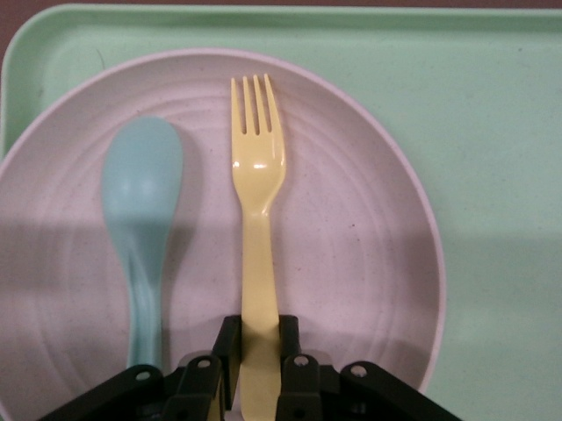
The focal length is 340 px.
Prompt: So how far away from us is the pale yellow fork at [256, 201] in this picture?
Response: 15 cm

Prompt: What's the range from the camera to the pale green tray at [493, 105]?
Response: 16 cm

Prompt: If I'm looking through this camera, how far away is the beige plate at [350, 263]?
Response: 16 cm

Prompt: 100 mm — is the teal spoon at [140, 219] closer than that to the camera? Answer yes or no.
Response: No

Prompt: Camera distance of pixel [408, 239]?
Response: 15 cm

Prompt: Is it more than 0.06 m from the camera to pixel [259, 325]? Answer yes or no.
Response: Yes

